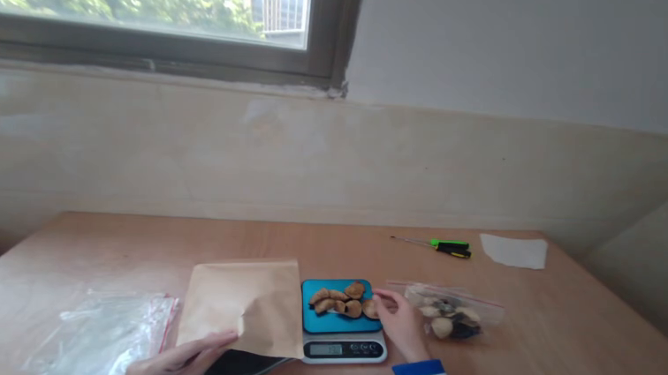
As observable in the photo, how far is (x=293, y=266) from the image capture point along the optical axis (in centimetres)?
47.7

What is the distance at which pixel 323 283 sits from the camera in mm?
478

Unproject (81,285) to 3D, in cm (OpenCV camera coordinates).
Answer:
(-42.5, 21.8, 43.3)

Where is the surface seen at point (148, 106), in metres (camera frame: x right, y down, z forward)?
(-0.314, -0.178, 0.508)

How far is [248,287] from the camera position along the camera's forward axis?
38.1cm

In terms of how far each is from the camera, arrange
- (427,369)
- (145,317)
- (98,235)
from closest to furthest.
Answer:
1. (427,369)
2. (145,317)
3. (98,235)

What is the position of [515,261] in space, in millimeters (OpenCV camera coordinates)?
(423, 232, 638)

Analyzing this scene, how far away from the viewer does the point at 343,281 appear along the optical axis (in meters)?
0.486

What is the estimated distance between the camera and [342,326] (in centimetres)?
40.1

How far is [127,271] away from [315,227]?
40.0cm

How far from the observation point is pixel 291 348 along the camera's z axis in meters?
0.306

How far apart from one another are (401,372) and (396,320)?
0.079 metres

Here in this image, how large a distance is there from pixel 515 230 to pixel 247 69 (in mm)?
791

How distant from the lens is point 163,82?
494mm

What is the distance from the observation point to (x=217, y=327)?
314 mm

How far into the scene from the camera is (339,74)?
0.516 metres

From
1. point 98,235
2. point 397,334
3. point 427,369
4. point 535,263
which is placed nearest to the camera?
point 427,369

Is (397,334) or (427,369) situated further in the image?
(397,334)

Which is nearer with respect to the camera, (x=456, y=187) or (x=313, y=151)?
(x=313, y=151)

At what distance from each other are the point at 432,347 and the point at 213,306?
0.352m

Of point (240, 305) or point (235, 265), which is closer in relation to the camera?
point (240, 305)

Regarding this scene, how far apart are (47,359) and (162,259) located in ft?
0.797

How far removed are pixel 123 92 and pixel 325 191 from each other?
415mm
